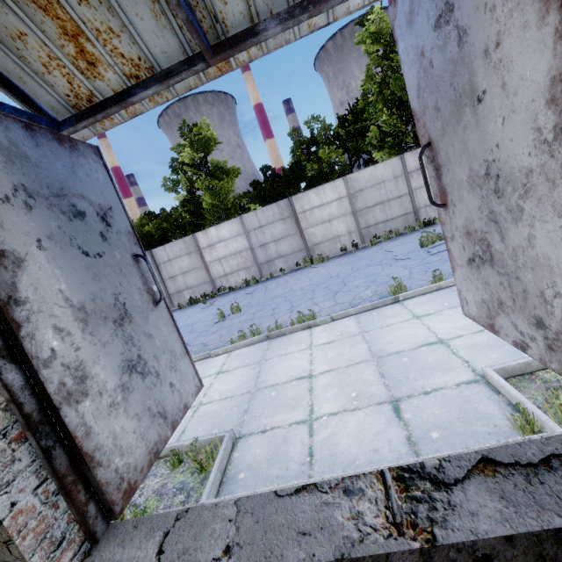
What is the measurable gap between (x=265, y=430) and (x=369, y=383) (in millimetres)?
1482

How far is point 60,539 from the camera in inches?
48.2

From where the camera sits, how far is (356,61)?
236 ft

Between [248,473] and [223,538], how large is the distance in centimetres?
210

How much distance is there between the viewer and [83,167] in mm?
1977

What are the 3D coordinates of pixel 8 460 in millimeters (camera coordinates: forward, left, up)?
(1142, 1108, -730)

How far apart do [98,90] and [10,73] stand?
554 millimetres

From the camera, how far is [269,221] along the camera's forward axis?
15.2m

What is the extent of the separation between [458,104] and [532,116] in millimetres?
484

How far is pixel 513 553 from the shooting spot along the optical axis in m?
0.81

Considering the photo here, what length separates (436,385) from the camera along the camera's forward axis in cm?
327

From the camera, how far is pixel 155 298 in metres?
2.29

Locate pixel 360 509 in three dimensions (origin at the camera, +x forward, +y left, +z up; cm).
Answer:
(107, -30, -87)

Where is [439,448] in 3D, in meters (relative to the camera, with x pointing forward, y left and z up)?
(2.52, -1.42, -1.50)

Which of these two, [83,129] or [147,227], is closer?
[83,129]

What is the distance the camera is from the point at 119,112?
2508 mm

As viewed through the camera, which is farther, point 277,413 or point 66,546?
point 277,413

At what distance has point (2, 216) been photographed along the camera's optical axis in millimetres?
1349

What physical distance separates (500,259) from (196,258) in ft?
52.4

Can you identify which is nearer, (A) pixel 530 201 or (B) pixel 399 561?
(B) pixel 399 561

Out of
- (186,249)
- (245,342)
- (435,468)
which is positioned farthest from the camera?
(186,249)

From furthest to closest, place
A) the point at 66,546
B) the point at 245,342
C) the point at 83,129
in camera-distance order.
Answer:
the point at 245,342, the point at 83,129, the point at 66,546

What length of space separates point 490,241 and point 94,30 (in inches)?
115
